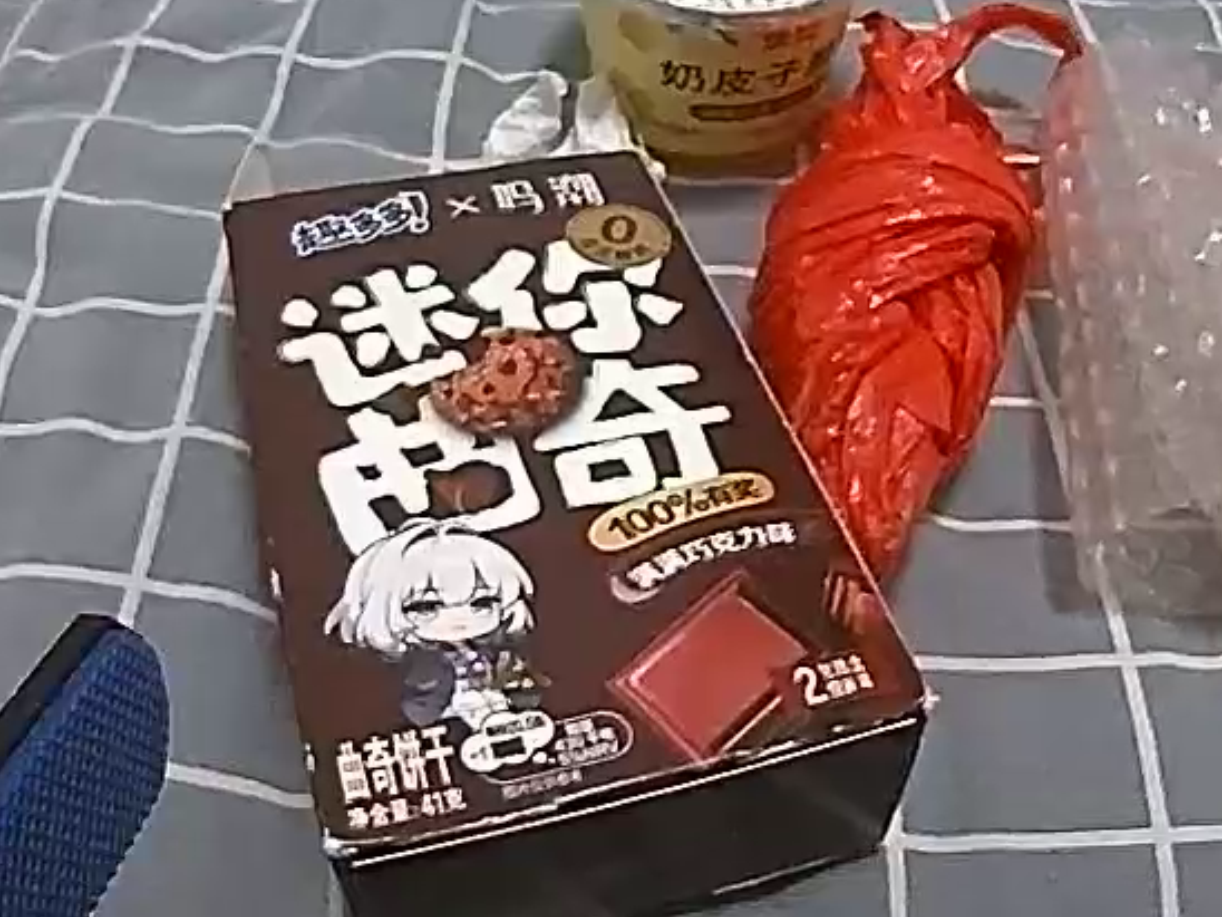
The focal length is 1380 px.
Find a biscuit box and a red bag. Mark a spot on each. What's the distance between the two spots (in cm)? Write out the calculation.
Biscuit box: pixel (547, 514), depth ~ 21.5 cm
Red bag: pixel (904, 291), depth ~ 27.4 cm
Gap in the image plane ~ 7.3 cm
Depth gap = 27.4 - 21.5 = 5.9 cm
Total distance = sqrt(gap in the image plane**2 + depth gap**2) = sqrt(7.3**2 + 5.9**2) = 9.4 cm
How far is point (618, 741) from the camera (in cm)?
18.4
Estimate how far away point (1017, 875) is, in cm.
22.0
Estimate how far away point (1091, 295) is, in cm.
28.5
